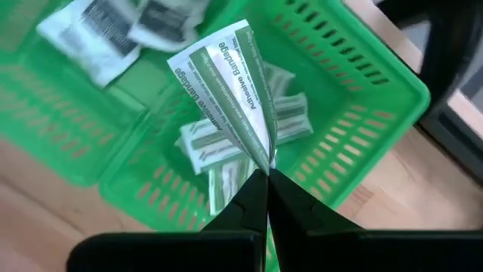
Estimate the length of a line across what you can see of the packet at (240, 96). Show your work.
Real span ≈ 5.4 cm
Edges: (205, 38), (274, 151)
Span in the image = √((274 - 205)² + (151 - 38)²) = 132 px
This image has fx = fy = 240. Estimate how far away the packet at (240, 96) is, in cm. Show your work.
Depth = focal length · real span / span in the image = 240 · 5.4 / 132 = 9.8 cm
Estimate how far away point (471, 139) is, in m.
0.183
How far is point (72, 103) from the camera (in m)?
0.165
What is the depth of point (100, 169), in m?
0.134
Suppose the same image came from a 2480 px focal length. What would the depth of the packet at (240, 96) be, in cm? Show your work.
Depth = focal length · real span / span in the image = 2480 · 5.4 / 132 = 101.5 cm
